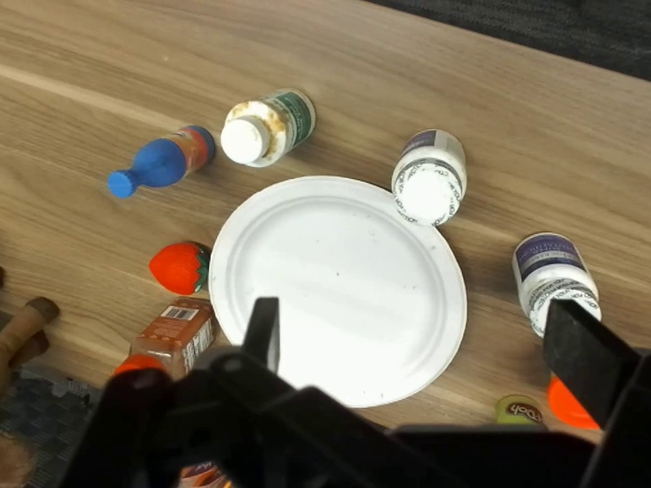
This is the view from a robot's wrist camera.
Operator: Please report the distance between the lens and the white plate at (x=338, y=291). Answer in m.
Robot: The depth is 0.430 m.
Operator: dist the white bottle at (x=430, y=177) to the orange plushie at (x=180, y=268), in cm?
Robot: Best guess: 23.1 cm.
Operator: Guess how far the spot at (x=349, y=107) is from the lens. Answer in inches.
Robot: Its depth is about 14.4 in.
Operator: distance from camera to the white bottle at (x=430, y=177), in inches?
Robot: About 11.3 in from the camera.
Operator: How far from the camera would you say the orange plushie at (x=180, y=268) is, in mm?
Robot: Its depth is about 416 mm.
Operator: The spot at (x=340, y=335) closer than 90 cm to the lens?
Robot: yes
